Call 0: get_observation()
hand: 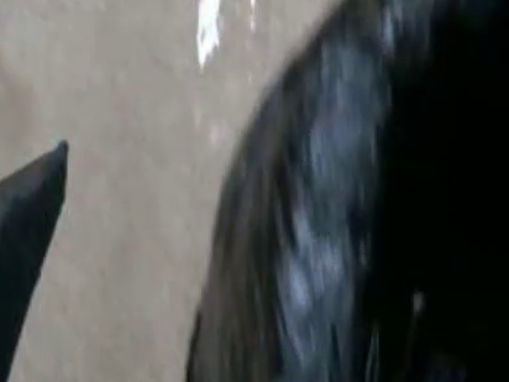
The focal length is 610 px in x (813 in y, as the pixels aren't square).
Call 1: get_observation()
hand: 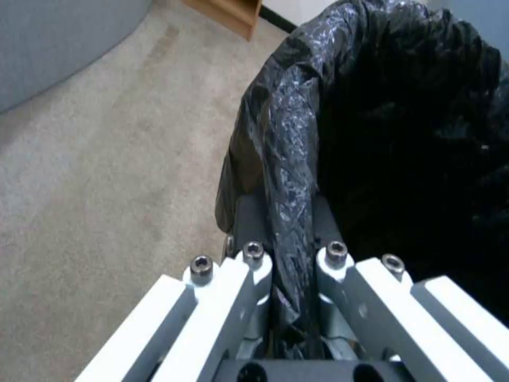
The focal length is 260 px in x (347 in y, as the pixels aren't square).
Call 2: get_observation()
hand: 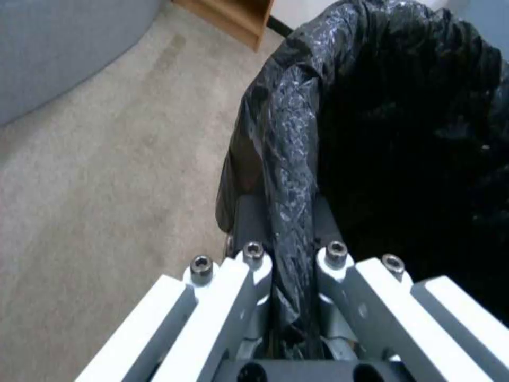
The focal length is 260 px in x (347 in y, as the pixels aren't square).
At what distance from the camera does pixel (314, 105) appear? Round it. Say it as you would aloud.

eleven centimetres

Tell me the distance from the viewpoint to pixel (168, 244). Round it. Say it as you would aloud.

fifty-two centimetres

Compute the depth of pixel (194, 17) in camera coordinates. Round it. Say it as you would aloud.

one hundred ten centimetres

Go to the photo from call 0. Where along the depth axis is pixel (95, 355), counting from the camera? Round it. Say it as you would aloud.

thirty-eight centimetres

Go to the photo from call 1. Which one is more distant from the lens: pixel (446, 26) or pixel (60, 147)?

pixel (60, 147)

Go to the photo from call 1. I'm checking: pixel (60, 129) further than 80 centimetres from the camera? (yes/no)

no

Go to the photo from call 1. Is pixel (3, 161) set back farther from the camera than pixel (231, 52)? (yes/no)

no

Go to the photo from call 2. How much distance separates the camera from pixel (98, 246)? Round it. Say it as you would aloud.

forty-six centimetres

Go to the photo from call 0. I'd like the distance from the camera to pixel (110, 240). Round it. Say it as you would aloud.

forty centimetres

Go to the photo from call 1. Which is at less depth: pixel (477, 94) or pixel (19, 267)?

pixel (477, 94)

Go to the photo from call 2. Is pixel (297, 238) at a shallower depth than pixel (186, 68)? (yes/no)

yes

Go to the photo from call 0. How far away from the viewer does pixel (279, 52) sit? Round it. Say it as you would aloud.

forty-seven centimetres

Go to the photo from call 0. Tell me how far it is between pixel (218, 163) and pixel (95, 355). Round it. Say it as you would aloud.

thirteen centimetres

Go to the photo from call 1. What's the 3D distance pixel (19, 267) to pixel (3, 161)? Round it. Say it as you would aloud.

eighteen centimetres

